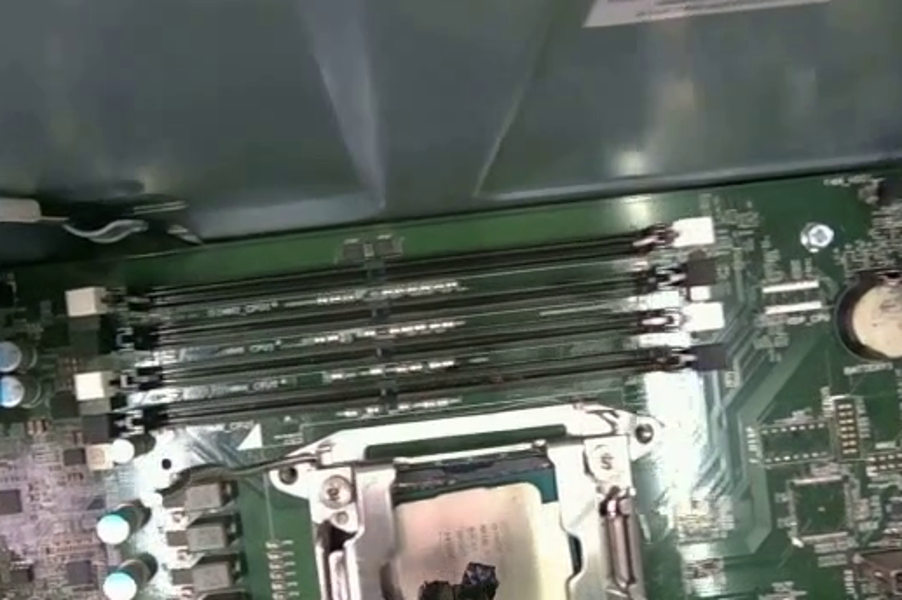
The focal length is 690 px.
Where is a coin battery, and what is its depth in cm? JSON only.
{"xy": [883, 316], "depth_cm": 18.0}
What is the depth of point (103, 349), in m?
0.169
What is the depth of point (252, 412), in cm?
18.4
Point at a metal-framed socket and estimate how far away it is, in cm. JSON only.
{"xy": [346, 545], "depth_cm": 17.5}
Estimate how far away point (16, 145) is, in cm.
11.0
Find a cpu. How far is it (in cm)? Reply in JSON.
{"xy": [449, 517], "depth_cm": 17.6}
